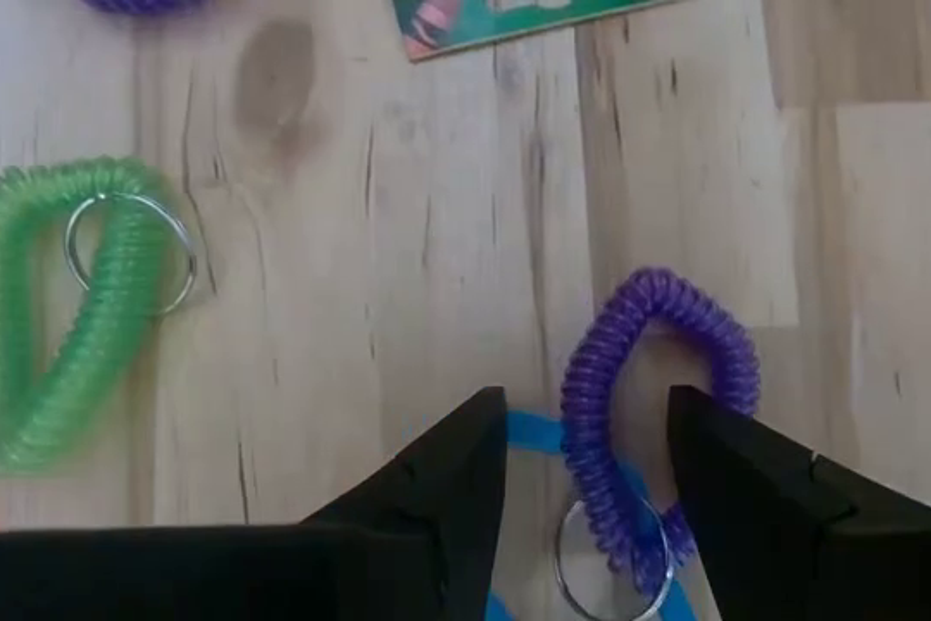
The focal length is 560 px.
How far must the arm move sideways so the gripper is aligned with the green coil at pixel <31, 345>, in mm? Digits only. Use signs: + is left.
+112
